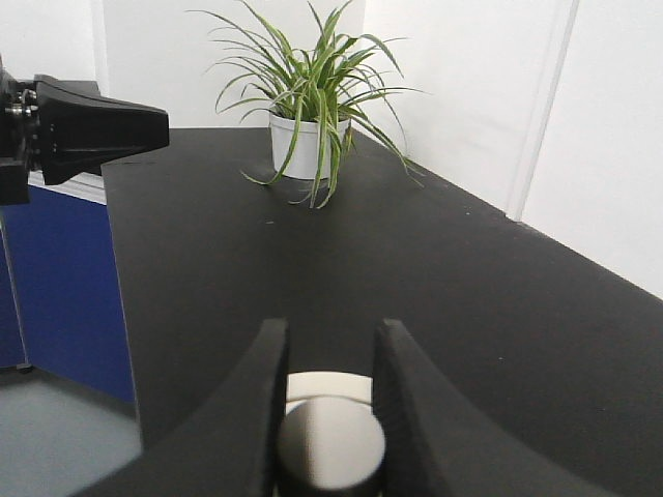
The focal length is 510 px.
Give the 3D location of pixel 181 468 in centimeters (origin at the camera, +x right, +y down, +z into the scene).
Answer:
(-2.0, 3.1, 6.7)

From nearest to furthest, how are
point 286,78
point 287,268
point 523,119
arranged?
point 287,268 < point 523,119 < point 286,78

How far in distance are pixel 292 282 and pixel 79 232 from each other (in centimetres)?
74.2

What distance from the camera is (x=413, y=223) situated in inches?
37.40

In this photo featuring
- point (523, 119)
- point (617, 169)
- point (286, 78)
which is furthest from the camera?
point (286, 78)

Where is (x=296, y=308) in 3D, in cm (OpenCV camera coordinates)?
(-4.7, 9.8, 65.7)

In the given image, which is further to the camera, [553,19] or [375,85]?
[375,85]

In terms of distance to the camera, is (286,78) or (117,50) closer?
(286,78)

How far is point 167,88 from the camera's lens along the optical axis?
1327mm

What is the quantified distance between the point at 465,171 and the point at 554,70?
11.87 inches

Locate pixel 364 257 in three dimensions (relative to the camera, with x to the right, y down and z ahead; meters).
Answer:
(0.049, 0.039, 0.803)

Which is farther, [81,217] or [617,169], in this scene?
[81,217]

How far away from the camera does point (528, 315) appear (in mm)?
700

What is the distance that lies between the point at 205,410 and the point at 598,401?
58.6 cm

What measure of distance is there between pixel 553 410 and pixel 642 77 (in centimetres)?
53.3

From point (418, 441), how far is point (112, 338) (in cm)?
143.9

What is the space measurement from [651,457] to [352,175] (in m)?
0.801

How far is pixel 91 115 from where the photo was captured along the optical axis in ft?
0.971

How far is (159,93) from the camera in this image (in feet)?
4.344

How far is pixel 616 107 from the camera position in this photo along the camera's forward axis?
2.653ft

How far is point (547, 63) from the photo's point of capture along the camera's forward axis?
91.3 centimetres

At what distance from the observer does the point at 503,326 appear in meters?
0.668

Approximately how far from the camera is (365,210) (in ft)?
3.206
